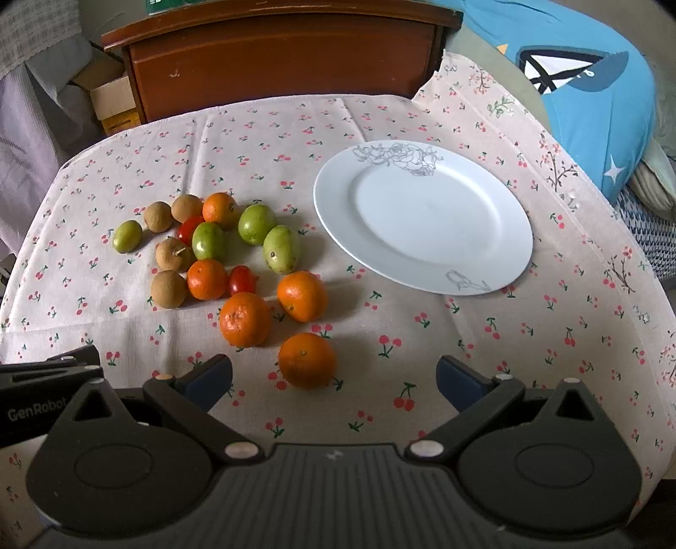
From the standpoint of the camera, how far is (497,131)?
31.0cm

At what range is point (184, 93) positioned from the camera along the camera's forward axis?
357 millimetres

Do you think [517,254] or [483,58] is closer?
[517,254]

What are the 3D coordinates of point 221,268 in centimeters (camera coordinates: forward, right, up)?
(21.0, -7.8, 1.0)

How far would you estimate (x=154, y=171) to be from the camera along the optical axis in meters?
0.307

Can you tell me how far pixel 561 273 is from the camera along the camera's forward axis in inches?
9.61

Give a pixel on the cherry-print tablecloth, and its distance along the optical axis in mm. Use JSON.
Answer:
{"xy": [423, 338], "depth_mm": 204}

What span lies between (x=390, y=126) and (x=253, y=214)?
0.813 feet

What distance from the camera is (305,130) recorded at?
0.354 meters

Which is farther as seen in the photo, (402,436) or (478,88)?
(478,88)

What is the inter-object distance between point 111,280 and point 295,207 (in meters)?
0.179

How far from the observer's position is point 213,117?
14.58 inches

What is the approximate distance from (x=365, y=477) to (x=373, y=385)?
0.141 m

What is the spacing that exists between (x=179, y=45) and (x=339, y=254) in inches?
14.45

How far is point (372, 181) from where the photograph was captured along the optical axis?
11.66 inches

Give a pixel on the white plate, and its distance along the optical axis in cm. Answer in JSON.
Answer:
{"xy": [499, 262], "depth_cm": 23.7}

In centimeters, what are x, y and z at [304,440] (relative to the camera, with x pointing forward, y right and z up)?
(16.4, -1.7, -9.0)

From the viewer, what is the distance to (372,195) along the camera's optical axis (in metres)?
0.284

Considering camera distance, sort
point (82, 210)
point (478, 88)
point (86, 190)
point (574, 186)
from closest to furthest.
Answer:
point (574, 186) → point (82, 210) → point (86, 190) → point (478, 88)
